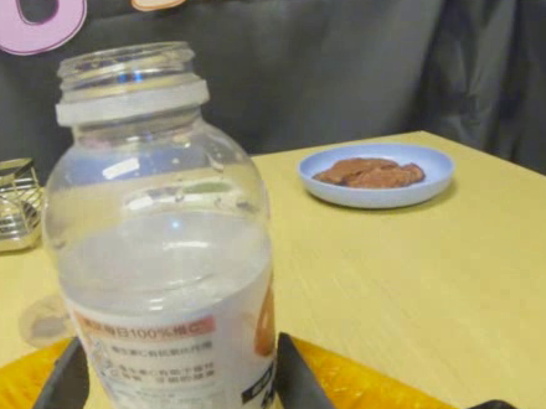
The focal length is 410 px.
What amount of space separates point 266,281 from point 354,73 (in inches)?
29.31

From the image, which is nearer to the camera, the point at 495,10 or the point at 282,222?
the point at 282,222

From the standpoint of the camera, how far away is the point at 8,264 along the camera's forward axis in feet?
1.122

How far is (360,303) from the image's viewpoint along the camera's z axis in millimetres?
273

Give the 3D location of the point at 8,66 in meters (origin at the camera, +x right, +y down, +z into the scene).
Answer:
(-0.573, -0.354, 0.712)

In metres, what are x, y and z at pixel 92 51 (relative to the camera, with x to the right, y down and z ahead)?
(-0.359, -0.363, 0.719)

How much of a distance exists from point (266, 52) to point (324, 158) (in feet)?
1.144

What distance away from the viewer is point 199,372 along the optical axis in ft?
0.318

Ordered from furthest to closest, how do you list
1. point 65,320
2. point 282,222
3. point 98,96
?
point 282,222, point 65,320, point 98,96

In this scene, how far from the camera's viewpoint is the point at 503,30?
66.6 centimetres

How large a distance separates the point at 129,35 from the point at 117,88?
2.497 ft

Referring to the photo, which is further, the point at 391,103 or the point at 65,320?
the point at 391,103

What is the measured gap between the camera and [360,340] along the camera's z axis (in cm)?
23.8

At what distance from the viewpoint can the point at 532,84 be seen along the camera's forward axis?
28.13 inches

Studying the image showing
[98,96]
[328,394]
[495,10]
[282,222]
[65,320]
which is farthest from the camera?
[495,10]

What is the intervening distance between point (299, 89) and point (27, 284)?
63.8 cm

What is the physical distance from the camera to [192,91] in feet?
0.311

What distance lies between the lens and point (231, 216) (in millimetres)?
96

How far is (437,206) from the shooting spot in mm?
403

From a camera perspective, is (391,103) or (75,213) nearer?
(75,213)

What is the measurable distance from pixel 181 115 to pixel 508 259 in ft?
1.026

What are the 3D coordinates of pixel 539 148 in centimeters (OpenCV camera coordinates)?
(59.4, -12.7, 74.6)

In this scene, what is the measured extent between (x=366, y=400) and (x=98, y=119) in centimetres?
11.3
